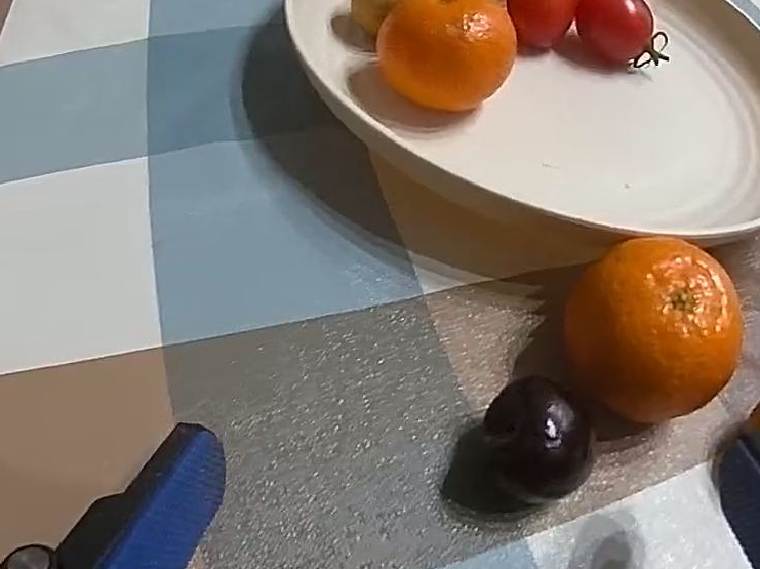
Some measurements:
Pick the bigger one in real life: the dark plum or the mandarin. Answer in JSON. -> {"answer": "mandarin"}
Which way across the photo must the dark plum be dragged so that it reaches the cream plate at pixel 692,185? Answer right or left. Answer in JSON. -> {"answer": "right"}
which way does the cream plate at pixel 692,185 move in the image to get to the mandarin, up or down? Answer in JSON. -> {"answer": "up"}
Compared with the mandarin, is the cream plate at pixel 692,185 further right or left in the photo? Answer in JSON. -> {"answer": "right"}
i need to know: does the dark plum go farther from the camera or closer to the camera when it's moved to the cream plate at pixel 692,185? Answer in JSON. -> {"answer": "farther"}
With the cream plate at pixel 692,185 as the fixed target, is the dark plum moved down or up in the image? Answer in JSON. -> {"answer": "up"}
